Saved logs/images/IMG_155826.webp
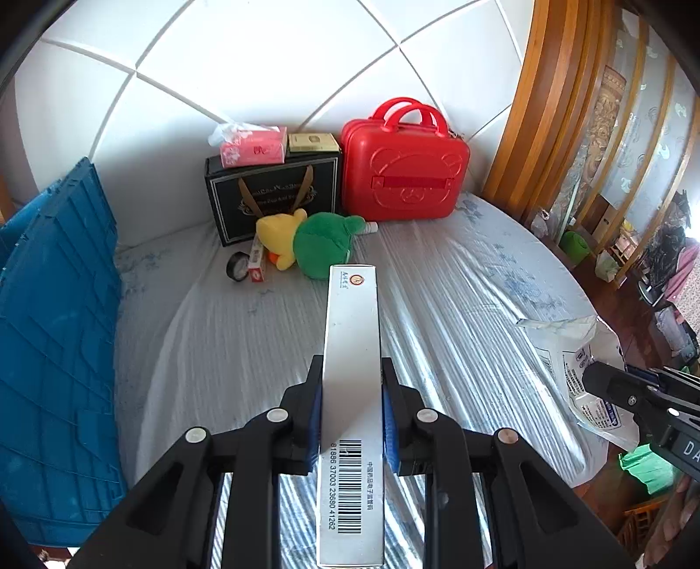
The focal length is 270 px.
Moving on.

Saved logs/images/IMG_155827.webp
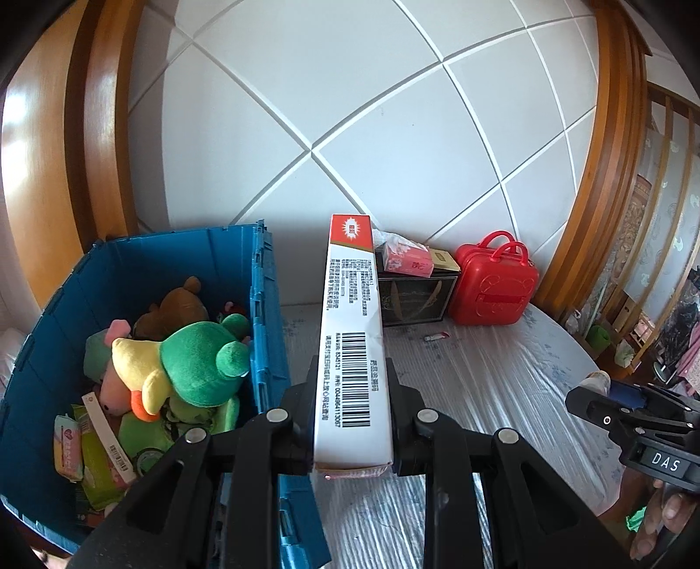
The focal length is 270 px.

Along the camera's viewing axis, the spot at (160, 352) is 25cm out.
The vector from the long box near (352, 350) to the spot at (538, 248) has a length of 119cm.
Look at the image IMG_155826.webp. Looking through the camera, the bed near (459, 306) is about 49cm away.
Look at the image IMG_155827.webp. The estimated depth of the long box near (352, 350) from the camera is 9cm.
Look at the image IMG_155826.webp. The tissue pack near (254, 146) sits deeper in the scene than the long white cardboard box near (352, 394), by 32cm.
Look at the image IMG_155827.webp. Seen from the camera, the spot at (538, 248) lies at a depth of 94cm.
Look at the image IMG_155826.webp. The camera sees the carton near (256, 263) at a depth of 48cm.
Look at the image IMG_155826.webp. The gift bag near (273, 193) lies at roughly 50cm from the camera.
